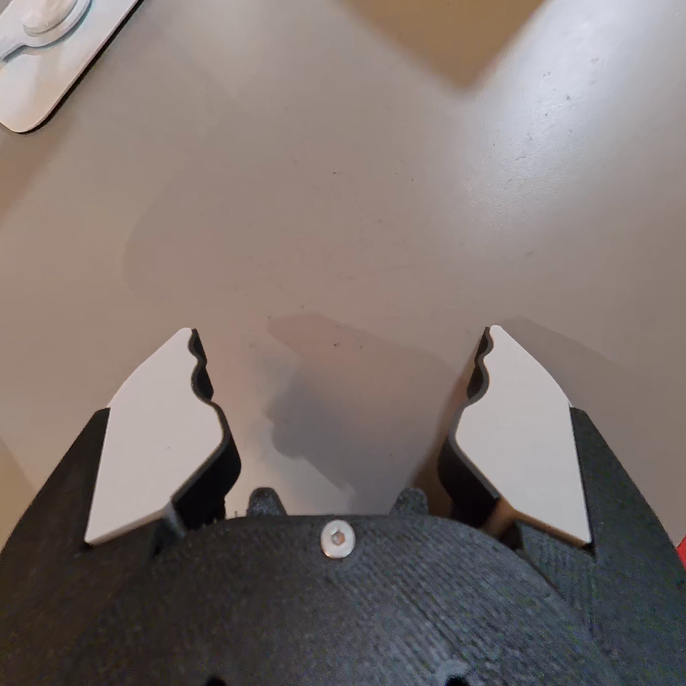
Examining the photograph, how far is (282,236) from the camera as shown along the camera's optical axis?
6.75 inches

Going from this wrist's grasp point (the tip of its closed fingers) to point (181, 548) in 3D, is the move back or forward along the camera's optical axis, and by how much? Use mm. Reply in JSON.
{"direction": "back", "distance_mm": 96}

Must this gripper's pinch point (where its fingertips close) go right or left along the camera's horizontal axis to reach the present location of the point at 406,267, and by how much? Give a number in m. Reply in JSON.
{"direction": "right", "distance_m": 0.035}

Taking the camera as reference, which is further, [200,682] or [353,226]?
[353,226]

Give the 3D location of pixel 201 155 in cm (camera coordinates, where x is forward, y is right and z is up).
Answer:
(19.9, -9.8, 13.0)

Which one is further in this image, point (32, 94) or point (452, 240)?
point (32, 94)

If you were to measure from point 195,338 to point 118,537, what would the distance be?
0.233 ft

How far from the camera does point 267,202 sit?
0.586 ft

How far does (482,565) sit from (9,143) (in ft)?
1.41

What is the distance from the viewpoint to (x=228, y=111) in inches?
7.94

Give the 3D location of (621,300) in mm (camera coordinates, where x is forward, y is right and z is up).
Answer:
(126, 122, 18)

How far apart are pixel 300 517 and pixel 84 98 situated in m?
0.37

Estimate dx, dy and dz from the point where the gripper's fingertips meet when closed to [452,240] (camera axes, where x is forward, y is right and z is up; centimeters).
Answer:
(0.4, 5.8, 4.3)

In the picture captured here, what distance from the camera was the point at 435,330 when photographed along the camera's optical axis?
0.14m

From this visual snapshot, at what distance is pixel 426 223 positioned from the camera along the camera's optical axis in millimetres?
153

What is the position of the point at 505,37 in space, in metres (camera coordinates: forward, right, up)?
(0.164, 0.093, 0.174)

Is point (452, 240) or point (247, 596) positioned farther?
point (452, 240)

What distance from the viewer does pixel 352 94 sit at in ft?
0.59

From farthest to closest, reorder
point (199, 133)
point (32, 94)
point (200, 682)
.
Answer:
point (32, 94)
point (199, 133)
point (200, 682)

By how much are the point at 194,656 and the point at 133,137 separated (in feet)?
0.99

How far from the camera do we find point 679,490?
0.11m

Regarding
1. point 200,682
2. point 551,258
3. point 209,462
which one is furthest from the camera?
point 551,258

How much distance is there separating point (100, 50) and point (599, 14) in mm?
369

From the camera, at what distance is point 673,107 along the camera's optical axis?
0.448 ft

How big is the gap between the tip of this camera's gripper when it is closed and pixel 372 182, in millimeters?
87

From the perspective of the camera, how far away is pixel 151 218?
19.8 cm
